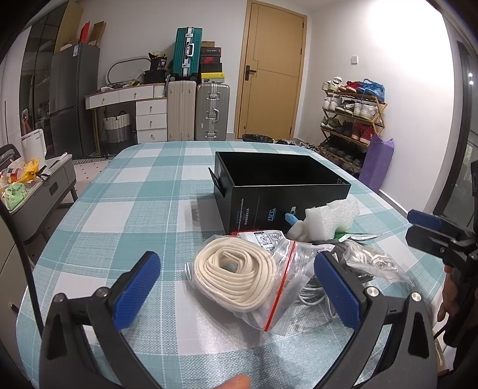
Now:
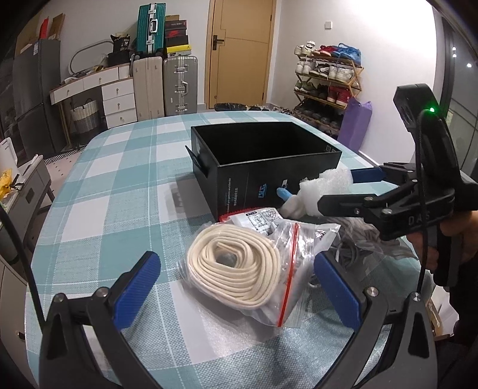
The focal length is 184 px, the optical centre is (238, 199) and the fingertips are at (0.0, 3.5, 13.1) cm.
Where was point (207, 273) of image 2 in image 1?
[210, 276]
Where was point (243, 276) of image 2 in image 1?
[241, 280]
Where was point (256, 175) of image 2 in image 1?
[268, 199]
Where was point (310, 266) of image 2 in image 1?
[301, 280]
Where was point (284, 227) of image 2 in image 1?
[283, 243]
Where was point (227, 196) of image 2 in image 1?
[239, 215]
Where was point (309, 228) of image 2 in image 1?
[306, 247]
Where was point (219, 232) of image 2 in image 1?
[226, 243]
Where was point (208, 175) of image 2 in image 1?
[225, 195]
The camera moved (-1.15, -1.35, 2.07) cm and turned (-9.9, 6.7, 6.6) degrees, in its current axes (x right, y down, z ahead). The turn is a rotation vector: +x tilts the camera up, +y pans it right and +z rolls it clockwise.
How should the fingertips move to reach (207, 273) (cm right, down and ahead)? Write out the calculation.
In image 1: (210, 276)
Lens distortion: small
Corrected for the turn = (210, 276) rotated by (9.9, -6.7, -6.6) degrees = (197, 246)
Shift in y = 246 - 273 = -27 px
Pixels from centre = 246 - 199 = 47 px
Depth = (focal length * move down - pixels from centre * move ahead) / shift = (184 * (-1.35) - 47 * 2.07) / (-27) = (-248.4 - 97.29) / (-27) = -345.69 / (-27) = 12.8 cm
Right of the camera ≈ -2.3 cm
Down from the camera ≈ 5.5 cm
Offset = (right, down, depth) - fingertips = (-2.3, 5.5, 12.8) - (0.0, 3.5, 13.1) = (-2.3, 2.0, -0.3) cm
Between the fingers? no
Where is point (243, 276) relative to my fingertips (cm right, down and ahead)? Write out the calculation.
In image 1: (241, 280)
Lens distortion: small
Corrected for the turn = (241, 280) rotated by (9.9, -6.7, -6.6) degrees = (227, 245)
Shift in y = 245 - 276 = -31 px
Pixels from centre = 245 - 199 = 46 px
Depth = (focal length * move down - pixels from centre * move ahead) / shift = (184 * (-1.35) - 46 * 2.07) / (-31) = (-248.4 - 95.22) / (-31) = -343.62 / (-31) = 11.1 cm
Right of the camera ≈ 0.4 cm
Down from the camera ≈ 5.0 cm
Offset = (right, down, depth) - fingertips = (0.4, 5.0, 11.1) - (0.0, 3.5, 13.1) = (0.4, 1.5, -2.0) cm
Between the fingers? yes
